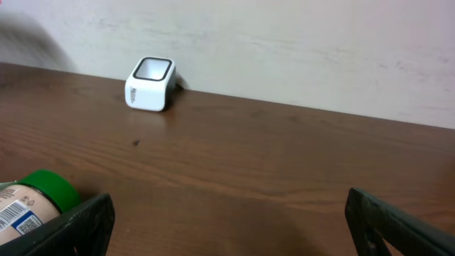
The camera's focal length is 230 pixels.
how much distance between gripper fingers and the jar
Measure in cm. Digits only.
21.2
